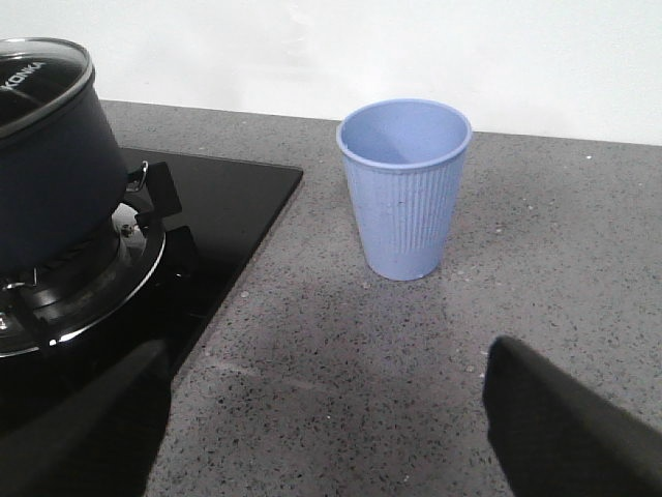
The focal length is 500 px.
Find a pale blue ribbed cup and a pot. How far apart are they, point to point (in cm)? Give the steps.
Pale blue ribbed cup: pixel (403, 145), depth ≈ 35.6 cm
Pot: pixel (63, 170), depth ≈ 29.8 cm
Gap in the image plane ≈ 20.8 cm
Depth gap = 35.6 − 29.8 = 5.8 cm
Straight-line distance = √(gap in the image plane² + depth gap²) = √(20.8² + 5.8²) = 21.6 cm
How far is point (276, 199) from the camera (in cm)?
44.3
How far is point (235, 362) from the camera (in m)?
0.325
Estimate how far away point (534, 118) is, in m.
0.490
